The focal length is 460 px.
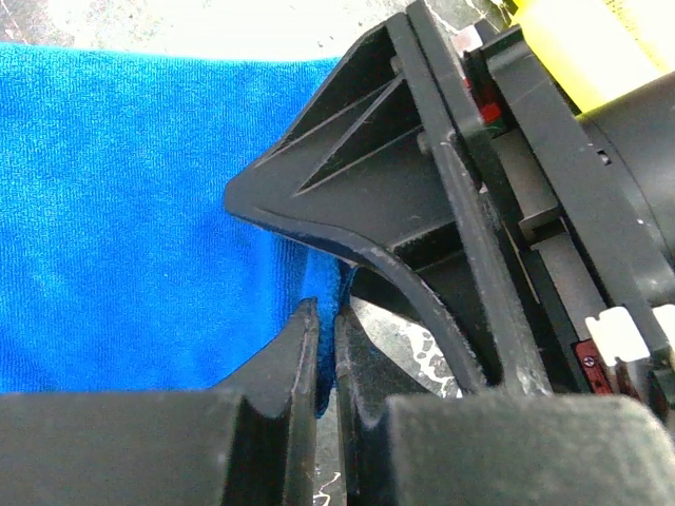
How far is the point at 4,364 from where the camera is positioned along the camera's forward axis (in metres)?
0.176

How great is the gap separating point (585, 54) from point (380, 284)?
0.182 metres

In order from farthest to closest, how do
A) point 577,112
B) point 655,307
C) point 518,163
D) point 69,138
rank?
point 577,112, point 69,138, point 518,163, point 655,307

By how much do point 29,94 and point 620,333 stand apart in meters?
0.205

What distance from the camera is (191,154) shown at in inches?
7.52

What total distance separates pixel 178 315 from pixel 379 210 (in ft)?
0.386

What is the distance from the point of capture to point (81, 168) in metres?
0.181

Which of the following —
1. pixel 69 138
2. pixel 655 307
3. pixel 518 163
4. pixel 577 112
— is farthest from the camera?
pixel 577 112

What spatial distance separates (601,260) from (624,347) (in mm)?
16

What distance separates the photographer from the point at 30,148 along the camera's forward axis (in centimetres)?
17.6

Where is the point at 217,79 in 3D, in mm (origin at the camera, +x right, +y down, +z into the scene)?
(-51, -74, 194)

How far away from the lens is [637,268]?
7.6 centimetres

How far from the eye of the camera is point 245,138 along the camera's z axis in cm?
19.5

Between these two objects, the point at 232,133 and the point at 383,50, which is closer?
the point at 383,50

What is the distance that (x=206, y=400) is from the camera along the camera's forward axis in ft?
0.110

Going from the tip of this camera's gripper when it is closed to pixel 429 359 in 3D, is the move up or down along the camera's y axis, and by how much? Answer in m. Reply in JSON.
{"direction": "down", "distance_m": 0.041}

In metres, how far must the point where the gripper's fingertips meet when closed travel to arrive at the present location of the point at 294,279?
0.037

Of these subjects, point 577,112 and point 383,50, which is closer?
point 383,50

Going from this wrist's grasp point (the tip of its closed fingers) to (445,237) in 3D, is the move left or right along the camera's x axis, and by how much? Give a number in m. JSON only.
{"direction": "right", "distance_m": 0.025}

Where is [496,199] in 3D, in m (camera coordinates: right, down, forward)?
(0.036, -0.012, 0.103)

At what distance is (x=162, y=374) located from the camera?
19.2 cm

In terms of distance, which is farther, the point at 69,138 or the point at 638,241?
the point at 69,138

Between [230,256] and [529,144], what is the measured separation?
0.131m

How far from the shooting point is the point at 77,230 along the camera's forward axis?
0.181 m

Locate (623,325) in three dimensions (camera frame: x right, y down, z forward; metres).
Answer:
(0.046, 0.012, 0.073)

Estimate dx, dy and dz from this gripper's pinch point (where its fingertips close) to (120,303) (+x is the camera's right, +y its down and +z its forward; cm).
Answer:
(-8.6, 0.2, 3.8)
